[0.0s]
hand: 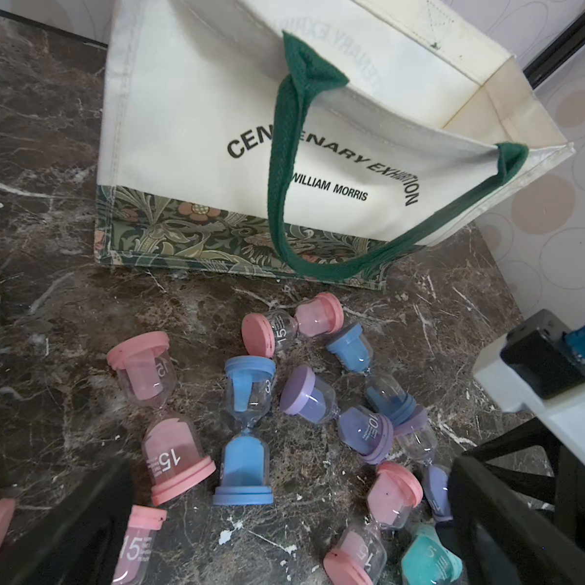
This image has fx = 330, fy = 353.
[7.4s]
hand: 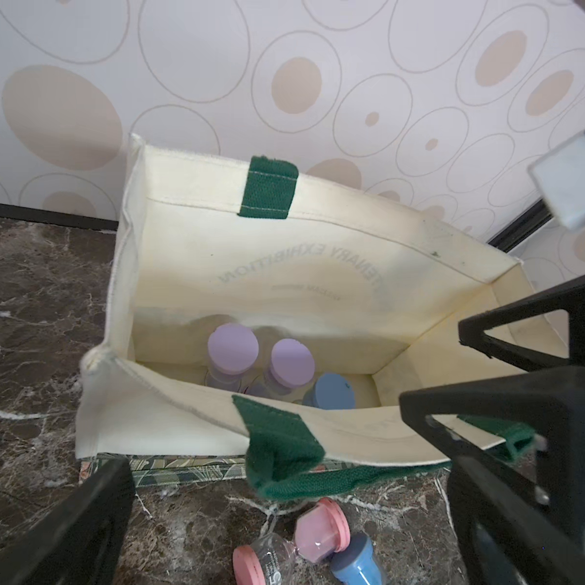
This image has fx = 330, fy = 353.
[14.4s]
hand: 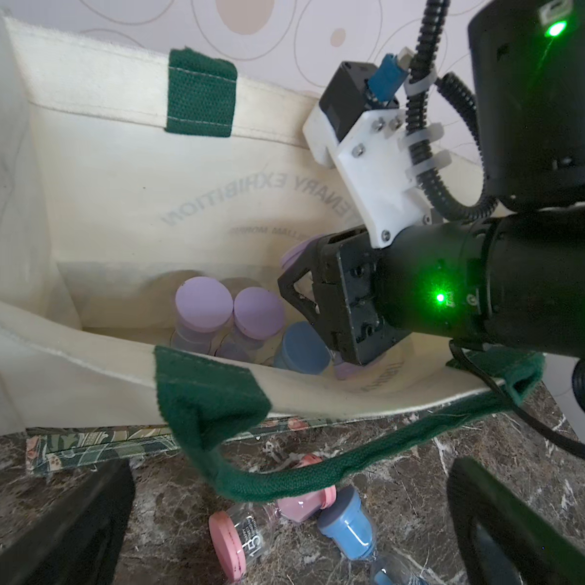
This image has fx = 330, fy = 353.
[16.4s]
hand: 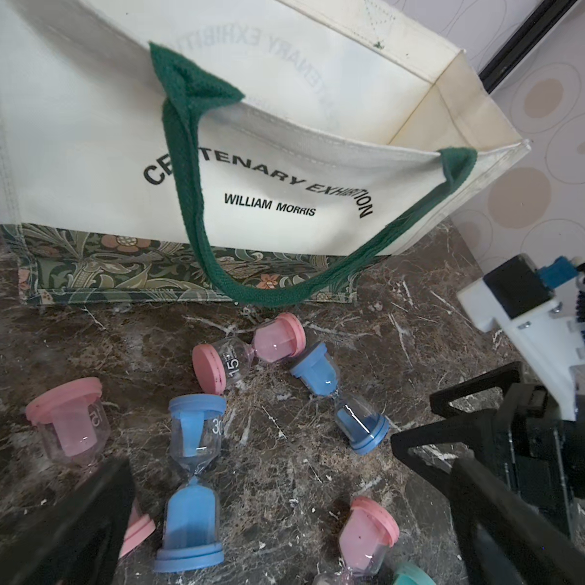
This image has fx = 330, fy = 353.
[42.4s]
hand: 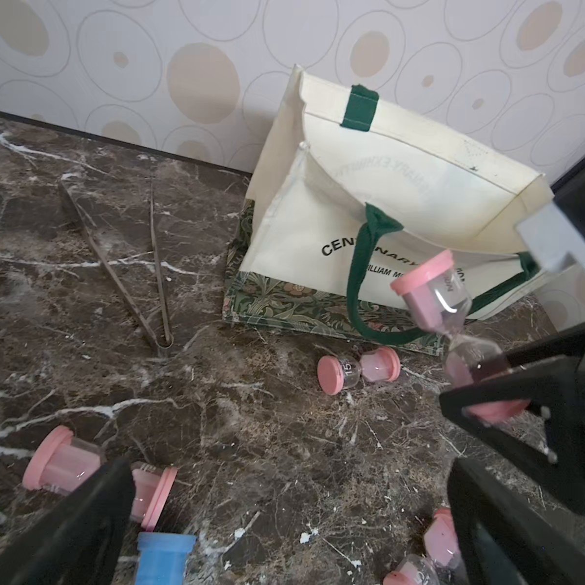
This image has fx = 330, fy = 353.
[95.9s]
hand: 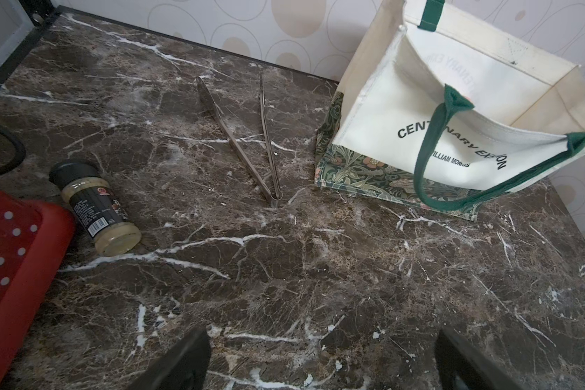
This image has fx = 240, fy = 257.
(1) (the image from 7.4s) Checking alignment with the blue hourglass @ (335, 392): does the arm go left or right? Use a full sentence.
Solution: In the photo, the blue hourglass @ (335, 392) is found to the right of the gripper.
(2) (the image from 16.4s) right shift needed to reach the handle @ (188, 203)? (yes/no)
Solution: No.
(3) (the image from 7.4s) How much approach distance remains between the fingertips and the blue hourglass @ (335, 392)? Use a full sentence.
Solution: Only counting the approach direction, the blue hourglass @ (335, 392) is forward of the fingertip plane by 16.7 cm.
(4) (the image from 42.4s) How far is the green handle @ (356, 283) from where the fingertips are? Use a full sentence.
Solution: The separation between the fingertips and the green handle @ (356, 283) measures 22.0 cm.
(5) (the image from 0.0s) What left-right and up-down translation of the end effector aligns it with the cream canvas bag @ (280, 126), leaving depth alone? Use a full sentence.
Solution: You point straight at the cream canvas bag @ (280, 126) after moving 0.4 cm left and 8.3 cm up.
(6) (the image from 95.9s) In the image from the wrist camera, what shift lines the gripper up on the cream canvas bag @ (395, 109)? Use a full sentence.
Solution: The lateral and vertical move bringing the gripper in line with the cream canvas bag @ (395, 109) is 8.9 cm right and 6.0 cm up.
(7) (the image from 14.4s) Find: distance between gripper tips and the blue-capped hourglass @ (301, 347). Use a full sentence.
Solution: The blue-capped hourglass @ (301, 347) sits 16.8 cm from the gripper's fingertips.
